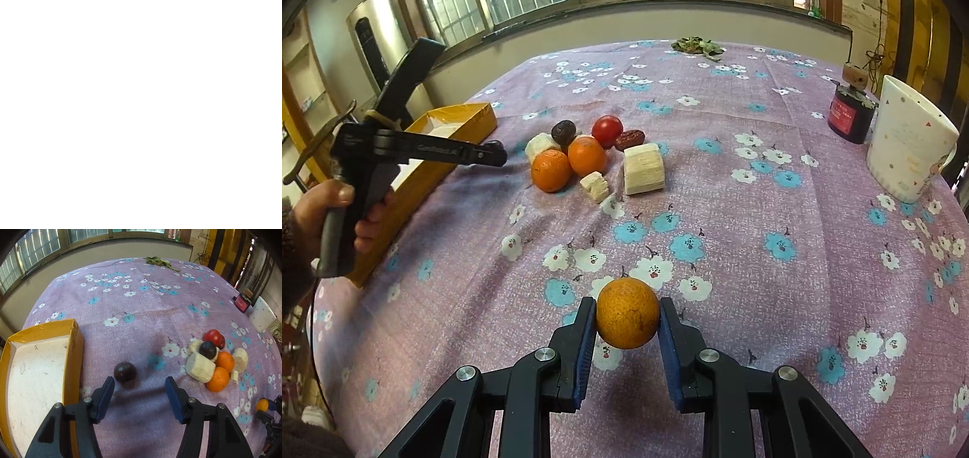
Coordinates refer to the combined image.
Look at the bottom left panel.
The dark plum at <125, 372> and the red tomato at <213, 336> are 14cm apart.
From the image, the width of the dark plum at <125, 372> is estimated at 3cm.
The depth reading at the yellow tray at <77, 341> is 13cm.
